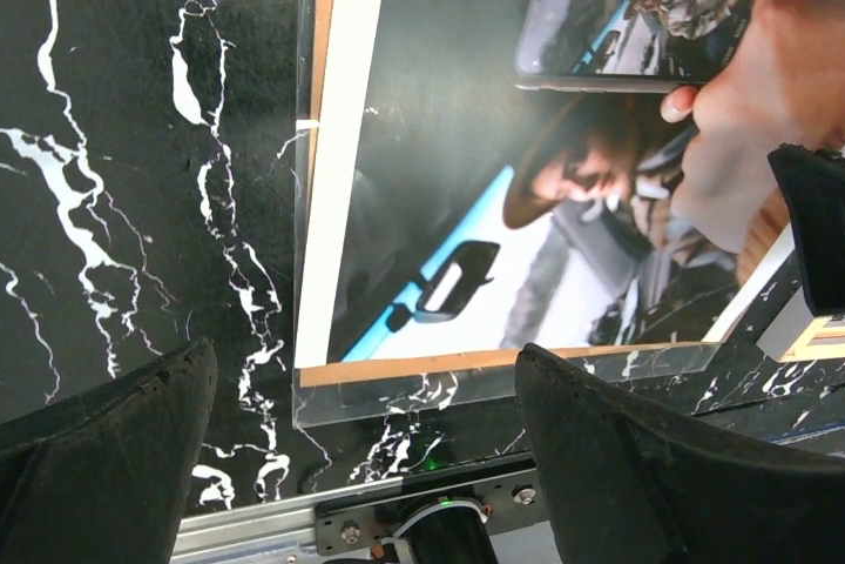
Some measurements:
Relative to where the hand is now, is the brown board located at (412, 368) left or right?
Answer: right
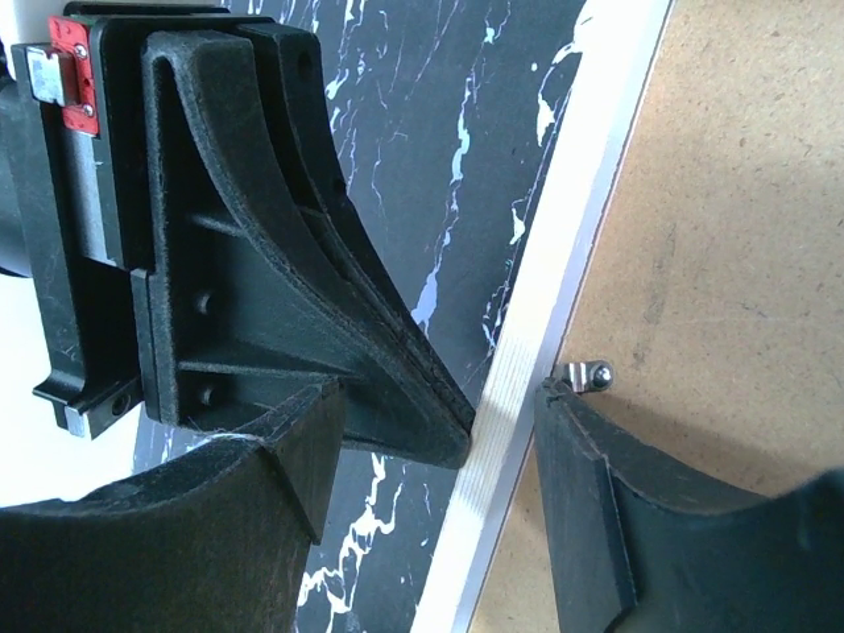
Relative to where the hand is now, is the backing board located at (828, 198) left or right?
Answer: right
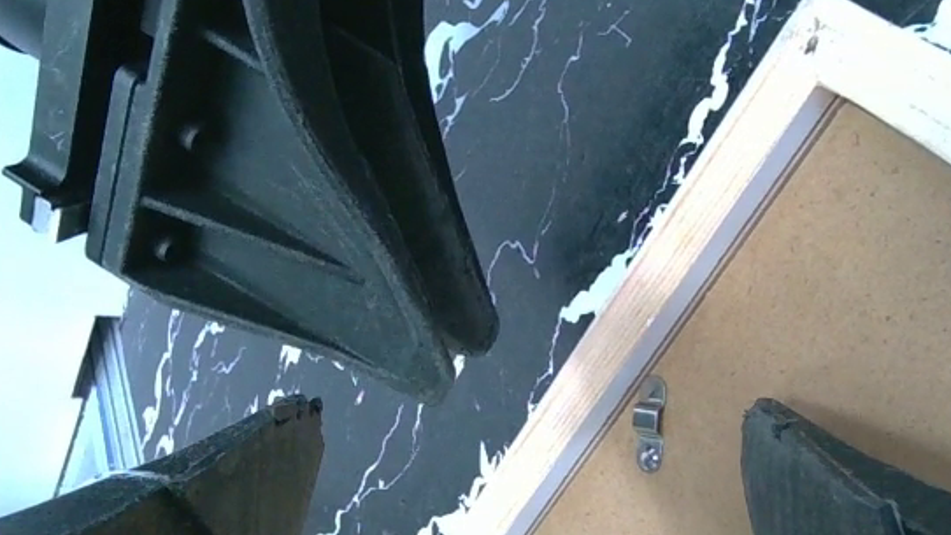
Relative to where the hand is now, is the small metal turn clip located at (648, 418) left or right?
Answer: right
